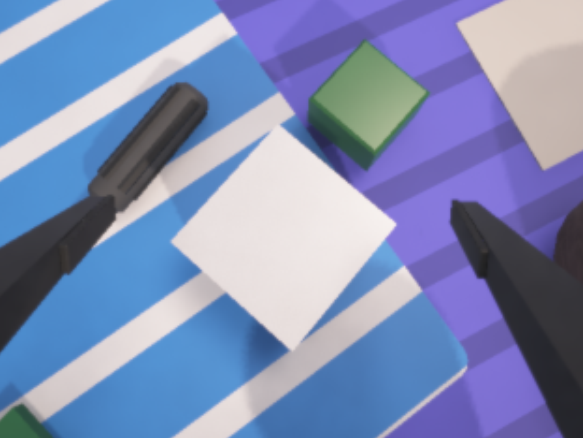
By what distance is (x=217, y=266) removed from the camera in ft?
0.732

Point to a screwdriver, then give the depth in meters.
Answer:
(150,145), 0.269 meters

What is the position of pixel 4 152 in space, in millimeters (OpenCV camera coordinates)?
(-133, -31, 290)

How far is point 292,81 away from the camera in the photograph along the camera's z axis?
292 millimetres

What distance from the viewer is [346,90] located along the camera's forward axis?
0.252 metres

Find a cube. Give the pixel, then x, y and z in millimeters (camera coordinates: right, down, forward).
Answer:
(365, 103), at (31, -48, 252)

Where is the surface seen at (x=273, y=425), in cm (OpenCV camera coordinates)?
(-0.7, 8.7, 27.3)

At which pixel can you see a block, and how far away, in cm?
[284,236], 22.4 cm

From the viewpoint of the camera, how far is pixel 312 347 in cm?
27.7

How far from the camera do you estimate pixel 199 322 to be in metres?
0.279

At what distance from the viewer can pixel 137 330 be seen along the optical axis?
0.915 feet

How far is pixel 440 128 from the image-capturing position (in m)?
0.288

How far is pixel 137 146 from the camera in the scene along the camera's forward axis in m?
0.268
